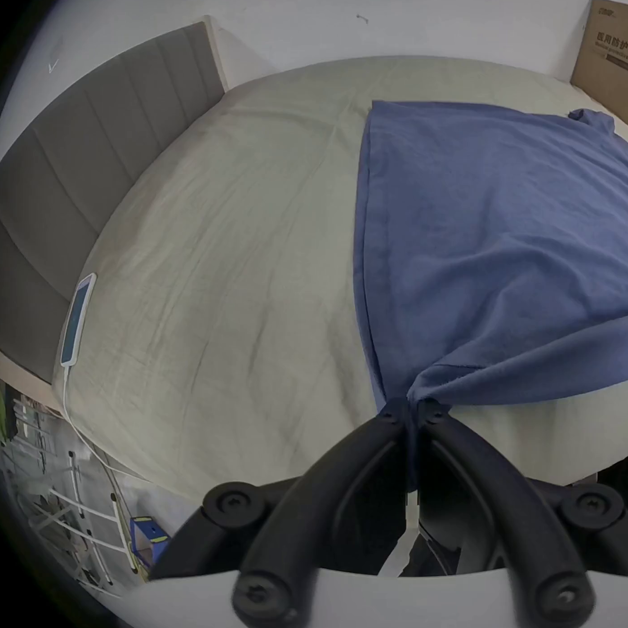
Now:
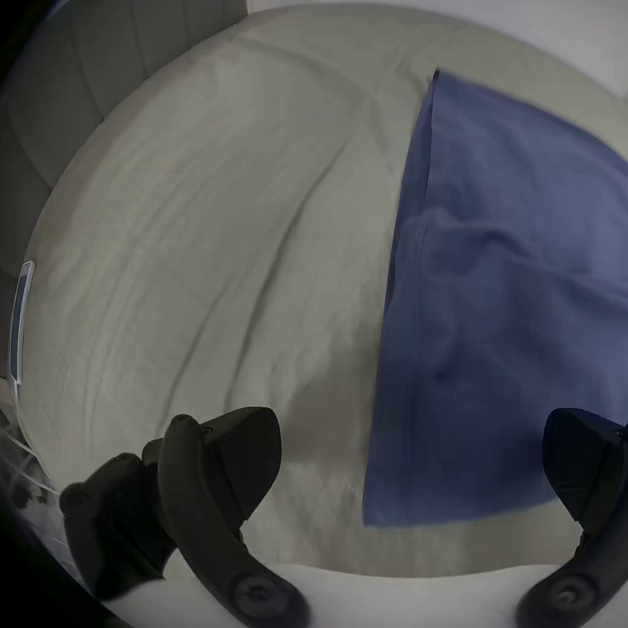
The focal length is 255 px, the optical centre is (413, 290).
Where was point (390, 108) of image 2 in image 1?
[348, 130]
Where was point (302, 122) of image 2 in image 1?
[303, 147]
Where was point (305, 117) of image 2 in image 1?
[304, 145]
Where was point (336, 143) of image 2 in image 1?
[324, 151]
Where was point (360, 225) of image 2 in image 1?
[341, 176]
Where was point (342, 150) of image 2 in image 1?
[328, 153]
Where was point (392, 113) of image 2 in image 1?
[350, 132]
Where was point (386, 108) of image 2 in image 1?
[347, 131]
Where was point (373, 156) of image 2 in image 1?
[343, 152]
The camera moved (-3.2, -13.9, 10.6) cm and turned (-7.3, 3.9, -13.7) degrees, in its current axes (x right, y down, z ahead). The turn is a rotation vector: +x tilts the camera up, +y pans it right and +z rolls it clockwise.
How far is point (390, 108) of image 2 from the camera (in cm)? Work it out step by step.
Match in image 1: (348, 130)
Lens distortion: too large to triangulate
Depth ≈ 17.0 cm
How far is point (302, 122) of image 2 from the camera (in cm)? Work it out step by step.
Match in image 1: (303, 147)
Lens distortion: too large to triangulate
Depth ≈ 14.9 cm
